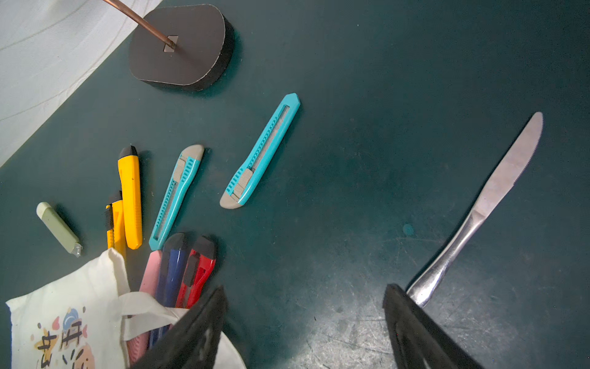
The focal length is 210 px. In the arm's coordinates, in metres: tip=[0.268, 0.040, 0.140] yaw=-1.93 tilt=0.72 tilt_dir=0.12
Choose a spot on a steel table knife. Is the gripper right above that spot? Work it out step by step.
Steel table knife: pixel (485, 204)
Spot straight below the gripper: (345, 255)
Error right in the image ≈ 0.123 m
Error up in the image ≈ 0.049 m
Image right, in the arm's axes = (cos(yaw), sin(yaw)) = (cos(-1.93), sin(-1.93)) = (-0.352, -0.936)
Image up, in the arm's axes = (-sin(yaw), cos(yaw)) = (0.936, -0.352)
Move = error right * image right + error up * image up = 0.123 * (-0.352, -0.936) + 0.049 * (0.936, -0.352) = (0.003, -0.132) m
New position = tip + move = (0.268, 0.040) + (0.003, -0.132) = (0.271, -0.092) m
Distance to move = sqrt(0.003^2 + (-0.132)^2) = 0.132 m
Lined up (within 0.02 m)? 0.132 >= 0.02, so no
